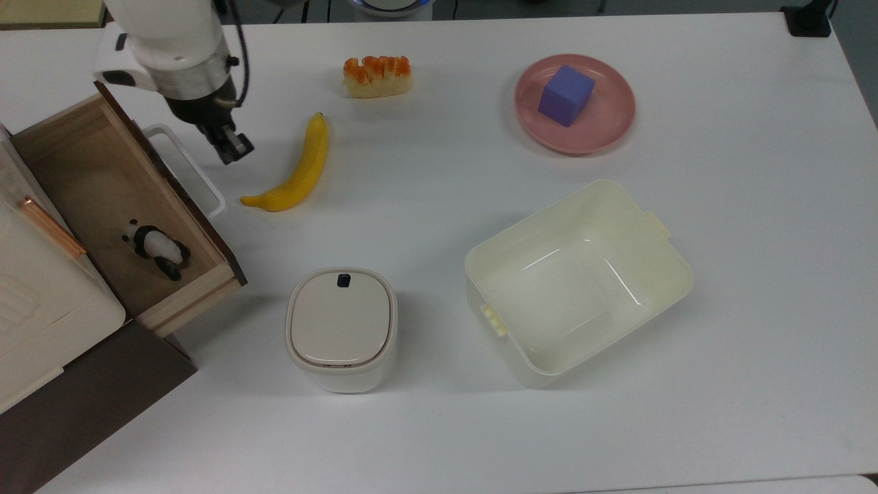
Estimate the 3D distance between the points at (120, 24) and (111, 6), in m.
0.021
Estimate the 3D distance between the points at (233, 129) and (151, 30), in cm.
18.4
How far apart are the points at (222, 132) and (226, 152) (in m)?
0.042
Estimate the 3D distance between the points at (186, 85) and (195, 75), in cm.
1.6
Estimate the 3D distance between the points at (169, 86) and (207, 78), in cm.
3.7
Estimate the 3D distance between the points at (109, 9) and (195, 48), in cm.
7.4
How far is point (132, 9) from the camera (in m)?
0.505
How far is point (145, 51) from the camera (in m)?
0.559
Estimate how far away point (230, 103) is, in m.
0.676
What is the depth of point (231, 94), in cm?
66.6
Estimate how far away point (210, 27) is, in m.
0.573
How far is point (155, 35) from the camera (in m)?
0.531
